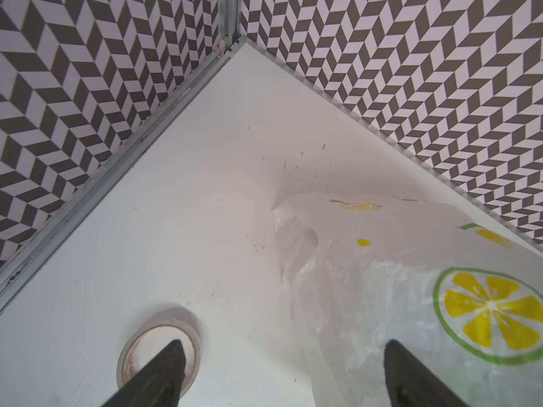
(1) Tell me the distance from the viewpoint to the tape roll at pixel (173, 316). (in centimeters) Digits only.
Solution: 30.5
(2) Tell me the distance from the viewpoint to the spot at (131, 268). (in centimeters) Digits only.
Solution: 31.6
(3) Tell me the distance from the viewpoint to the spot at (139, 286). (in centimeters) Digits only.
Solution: 31.0
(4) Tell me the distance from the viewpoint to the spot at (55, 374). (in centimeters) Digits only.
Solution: 26.2
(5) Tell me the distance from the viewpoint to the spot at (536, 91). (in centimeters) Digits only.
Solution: 35.5
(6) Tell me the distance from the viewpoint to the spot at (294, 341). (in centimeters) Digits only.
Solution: 32.9
